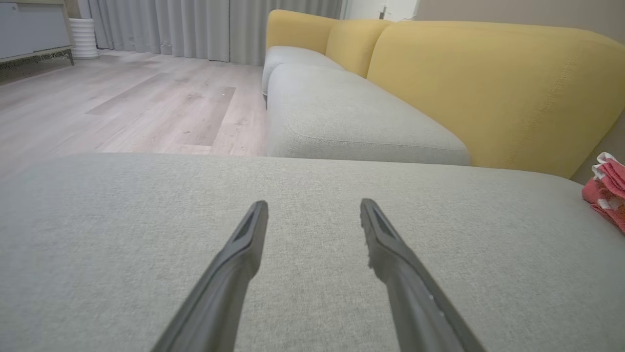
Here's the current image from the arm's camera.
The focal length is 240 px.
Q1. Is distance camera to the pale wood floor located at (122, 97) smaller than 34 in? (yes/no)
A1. No.

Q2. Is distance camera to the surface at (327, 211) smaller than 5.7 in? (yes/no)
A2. No.

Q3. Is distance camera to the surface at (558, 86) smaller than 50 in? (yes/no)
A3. Yes.

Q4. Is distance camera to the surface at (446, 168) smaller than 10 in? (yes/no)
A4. No.

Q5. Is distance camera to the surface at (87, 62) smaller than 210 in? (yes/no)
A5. Yes.

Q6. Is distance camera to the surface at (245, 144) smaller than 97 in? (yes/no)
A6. Yes.

